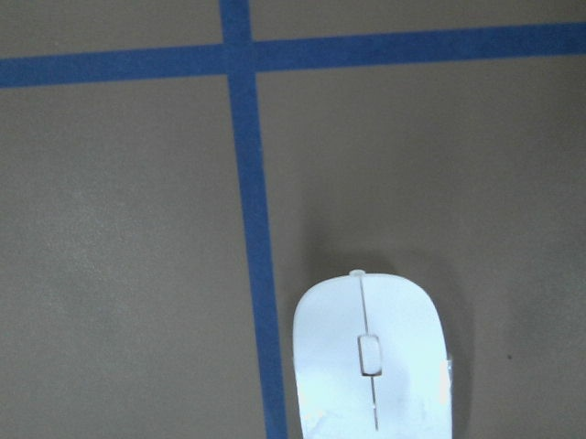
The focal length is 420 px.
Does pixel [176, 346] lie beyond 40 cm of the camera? No
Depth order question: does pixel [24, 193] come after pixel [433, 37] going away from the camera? Yes
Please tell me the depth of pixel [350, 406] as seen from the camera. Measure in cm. Looks like 16.0 cm.
